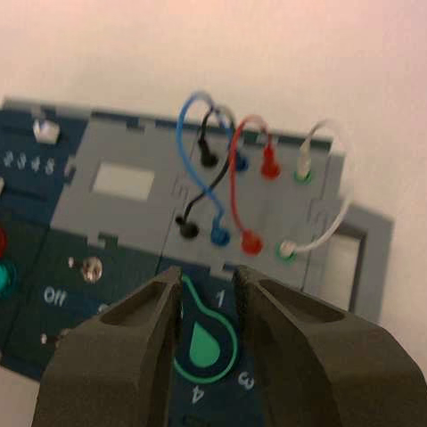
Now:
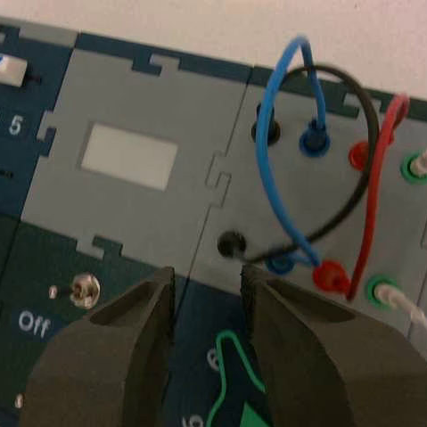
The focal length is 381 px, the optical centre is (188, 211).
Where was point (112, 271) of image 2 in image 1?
[111, 255]
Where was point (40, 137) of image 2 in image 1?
[66, 172]
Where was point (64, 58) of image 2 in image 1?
[83, 126]
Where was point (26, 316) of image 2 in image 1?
[49, 291]
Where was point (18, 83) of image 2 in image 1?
[54, 142]
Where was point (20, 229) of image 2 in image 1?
[49, 232]
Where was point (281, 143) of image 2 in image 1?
[219, 166]
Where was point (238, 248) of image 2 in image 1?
[194, 233]
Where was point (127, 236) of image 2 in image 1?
[120, 231]
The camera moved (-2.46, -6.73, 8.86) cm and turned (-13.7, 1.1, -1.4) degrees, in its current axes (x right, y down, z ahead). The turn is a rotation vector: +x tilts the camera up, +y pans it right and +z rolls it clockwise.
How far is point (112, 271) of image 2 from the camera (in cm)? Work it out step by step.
In image 1: (111, 255)
Lens distortion: small
With the camera's turn undone = (111, 255) rotated by (13.7, -1.1, 1.4) degrees = (103, 161)
Shift in y = 161 - 271 = -110 px
Pixels from centre = 161 - 211 = -50 px
Depth = (focal length × move down - pixels from centre × move ahead) / shift = (381 × (-6.73) - (-50) × 8.86) / (-110) = (-2564.13 - (-443)) / (-110) = -2121.13 / (-110) = 19.3 cm
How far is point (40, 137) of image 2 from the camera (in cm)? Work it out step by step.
In image 1: (66, 172)
Lens distortion: small
With the camera's turn undone = (66, 172) rotated by (13.7, -1.1, 1.4) degrees = (53, 72)
Shift in y = 72 - 137 = -65 px
Pixels from centre = 72 - 211 = -139 px
Depth = (focal length × move down - pixels from centre × move ahead) / shift = (381 × (-6.73) - (-139) × 8.86) / (-65) = (-2564.13 - (-1231.54)) / (-65) = -1332.59 / (-65) = 20.5 cm
